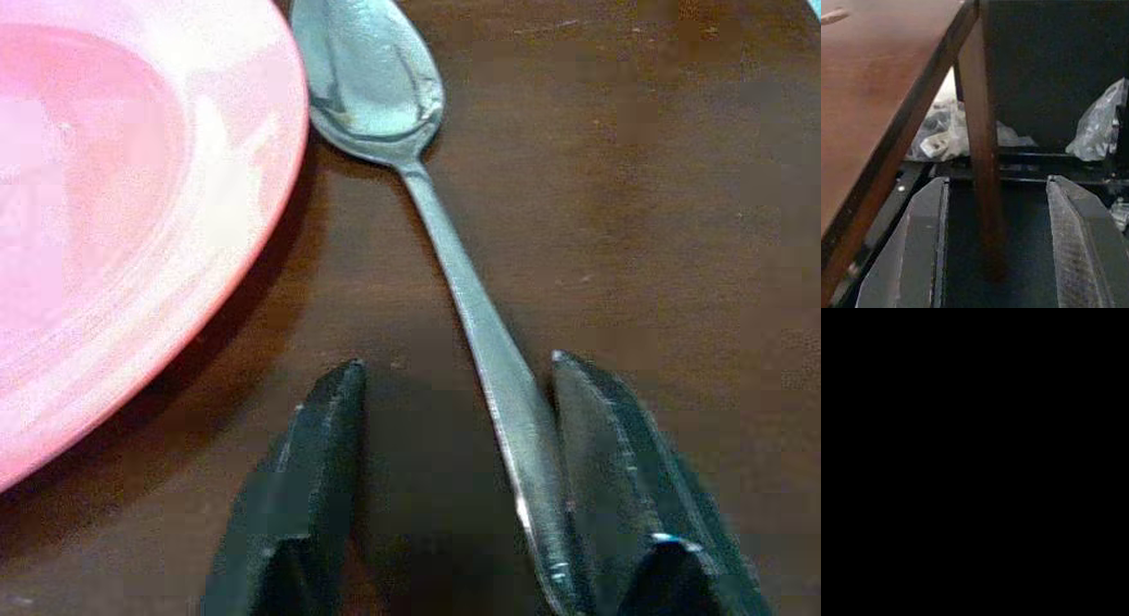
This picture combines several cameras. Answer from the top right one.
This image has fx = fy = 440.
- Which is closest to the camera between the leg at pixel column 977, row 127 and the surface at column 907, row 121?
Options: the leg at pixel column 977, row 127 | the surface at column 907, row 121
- the surface at column 907, row 121
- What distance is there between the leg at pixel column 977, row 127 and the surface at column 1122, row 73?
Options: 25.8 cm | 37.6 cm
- 37.6 cm
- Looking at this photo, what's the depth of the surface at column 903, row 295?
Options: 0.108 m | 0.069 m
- 0.069 m
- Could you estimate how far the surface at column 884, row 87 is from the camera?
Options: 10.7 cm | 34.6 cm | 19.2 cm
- 34.6 cm
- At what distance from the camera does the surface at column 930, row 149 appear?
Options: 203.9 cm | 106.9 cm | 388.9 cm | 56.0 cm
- 106.9 cm
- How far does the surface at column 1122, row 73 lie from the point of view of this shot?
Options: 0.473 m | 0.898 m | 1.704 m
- 0.898 m
